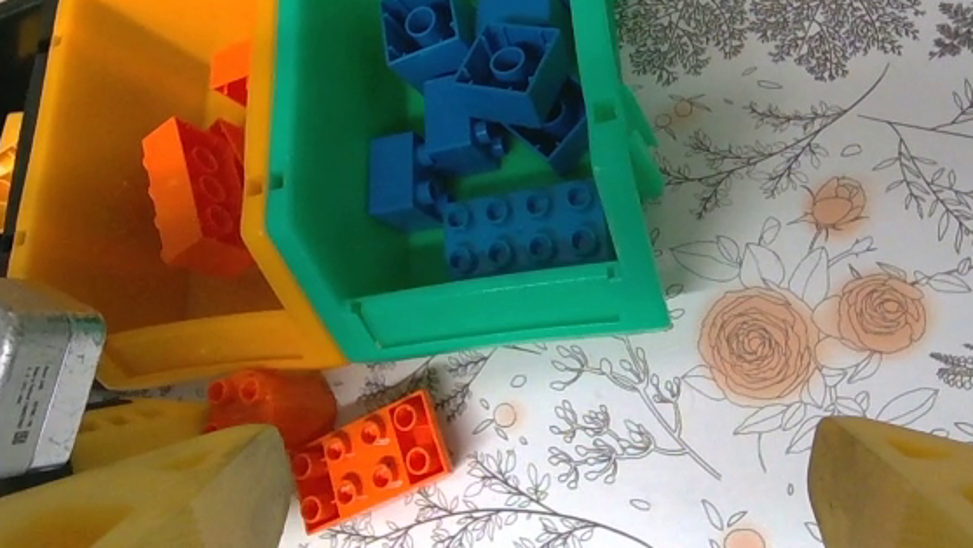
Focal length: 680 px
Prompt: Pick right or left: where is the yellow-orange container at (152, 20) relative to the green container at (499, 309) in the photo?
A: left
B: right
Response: A

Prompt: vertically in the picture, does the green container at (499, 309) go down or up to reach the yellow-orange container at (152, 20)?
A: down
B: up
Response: B

